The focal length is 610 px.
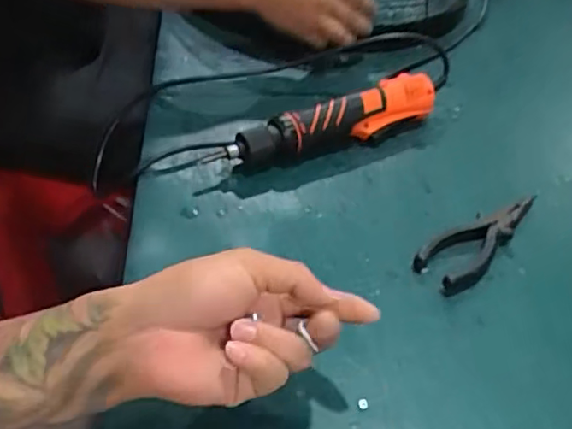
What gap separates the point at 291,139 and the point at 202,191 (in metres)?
0.098

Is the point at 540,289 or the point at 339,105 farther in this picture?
the point at 339,105

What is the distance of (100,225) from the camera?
140.0 cm

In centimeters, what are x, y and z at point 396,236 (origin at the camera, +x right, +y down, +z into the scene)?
(9.5, 1.9, 52.6)

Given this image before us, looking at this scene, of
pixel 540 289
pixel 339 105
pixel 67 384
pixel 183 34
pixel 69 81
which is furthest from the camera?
pixel 69 81

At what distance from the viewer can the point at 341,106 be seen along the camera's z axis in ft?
1.923

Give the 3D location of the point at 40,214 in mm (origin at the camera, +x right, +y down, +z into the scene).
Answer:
(-378, 1, 938)

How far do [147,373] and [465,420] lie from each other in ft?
0.767

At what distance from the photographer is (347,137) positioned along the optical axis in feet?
1.960

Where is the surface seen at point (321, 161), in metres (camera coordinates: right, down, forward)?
(0.035, -0.051, 0.586)

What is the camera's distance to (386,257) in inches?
20.09

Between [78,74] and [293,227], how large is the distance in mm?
483

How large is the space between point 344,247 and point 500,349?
14.4 centimetres

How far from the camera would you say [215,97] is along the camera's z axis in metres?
0.646

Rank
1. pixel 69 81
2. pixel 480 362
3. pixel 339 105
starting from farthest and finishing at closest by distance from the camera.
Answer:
pixel 69 81 → pixel 339 105 → pixel 480 362

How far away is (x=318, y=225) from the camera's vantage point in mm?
529

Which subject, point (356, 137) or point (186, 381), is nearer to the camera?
point (186, 381)

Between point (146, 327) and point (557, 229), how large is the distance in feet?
1.307

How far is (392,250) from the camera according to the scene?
1.690 ft

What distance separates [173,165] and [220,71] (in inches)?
5.90

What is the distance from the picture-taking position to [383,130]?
615mm

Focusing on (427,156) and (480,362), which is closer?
(480,362)

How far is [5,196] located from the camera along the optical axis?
930mm
